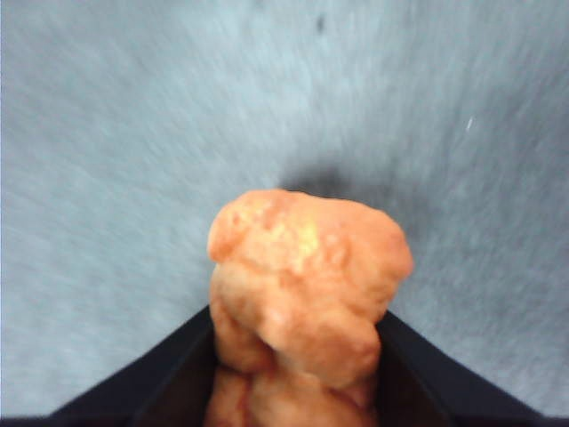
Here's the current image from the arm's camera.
Which of the bread at (307,285) or the spot at (523,234) is the shorter distance from the camera?
bread at (307,285)

Which of the spot at (164,129) or the spot at (311,414) is the shorter distance from the camera?
spot at (311,414)

Which of the spot at (63,398) or the spot at (443,403) is the shorter distance from the camera?
spot at (443,403)

How far would I have to move to get from the bread at (307,285) to the spot at (231,291) in a straight line (millimetres)? A rough figure will do.
17

Is the spot at (296,282) less than 100mm away from where the picture was taken?
yes

I want to know how far the spot at (231,291) is from the camera. (in millimetres) A rough figure will do.
89

Any idea how far the spot at (164,129) is from the spot at (63,398) (millimetres)? A rough figure will do.
108

